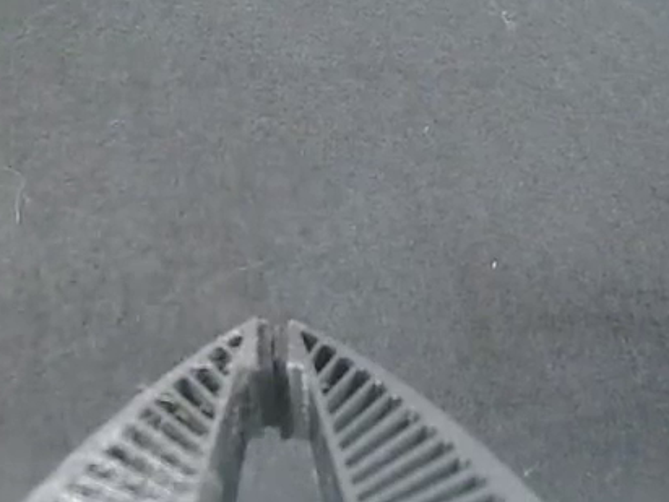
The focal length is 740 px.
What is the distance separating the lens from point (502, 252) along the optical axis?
204mm

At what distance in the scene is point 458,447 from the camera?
10.1cm

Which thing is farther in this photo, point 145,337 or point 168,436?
point 145,337

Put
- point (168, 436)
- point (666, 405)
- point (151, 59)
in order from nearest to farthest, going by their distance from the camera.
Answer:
point (168, 436)
point (666, 405)
point (151, 59)

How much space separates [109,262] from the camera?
21.1cm

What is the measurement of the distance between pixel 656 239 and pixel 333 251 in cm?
8.8

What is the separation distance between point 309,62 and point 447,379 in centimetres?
10.8

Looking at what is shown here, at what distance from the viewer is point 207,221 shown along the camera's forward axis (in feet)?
0.702

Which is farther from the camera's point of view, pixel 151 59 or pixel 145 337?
pixel 151 59

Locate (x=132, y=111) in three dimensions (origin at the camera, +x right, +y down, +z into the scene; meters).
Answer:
(-0.063, -0.044, 0.230)

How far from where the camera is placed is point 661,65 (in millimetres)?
223

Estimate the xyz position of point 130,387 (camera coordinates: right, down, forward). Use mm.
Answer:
(-54, 36, 197)

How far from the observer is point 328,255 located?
0.207m

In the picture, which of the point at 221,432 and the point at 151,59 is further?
the point at 151,59

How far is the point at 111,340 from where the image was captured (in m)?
0.202

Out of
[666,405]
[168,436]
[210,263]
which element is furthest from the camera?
[210,263]

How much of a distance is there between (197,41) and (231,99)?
0.086 feet

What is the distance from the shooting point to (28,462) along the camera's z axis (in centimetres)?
19.2

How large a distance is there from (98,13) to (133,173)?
0.209ft

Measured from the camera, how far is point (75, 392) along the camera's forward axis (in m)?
0.198

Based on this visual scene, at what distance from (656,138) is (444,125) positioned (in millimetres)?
61

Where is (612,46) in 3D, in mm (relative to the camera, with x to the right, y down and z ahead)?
(85, -63, 226)

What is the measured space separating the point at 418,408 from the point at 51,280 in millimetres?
139
